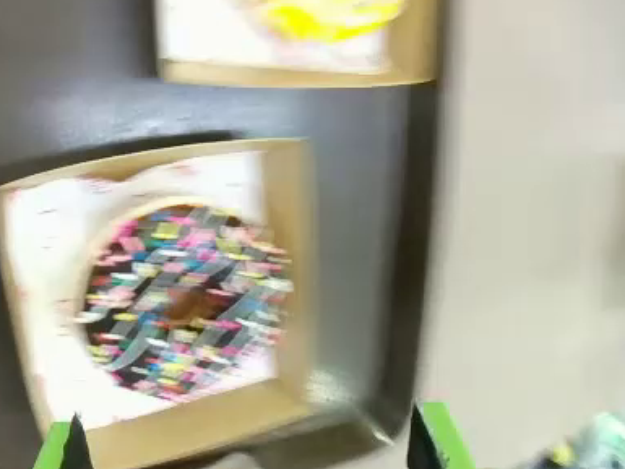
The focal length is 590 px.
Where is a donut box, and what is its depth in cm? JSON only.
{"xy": [156, 266], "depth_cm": 24.1}
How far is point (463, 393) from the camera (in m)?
0.404
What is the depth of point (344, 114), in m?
0.303
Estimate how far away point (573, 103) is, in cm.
37.6
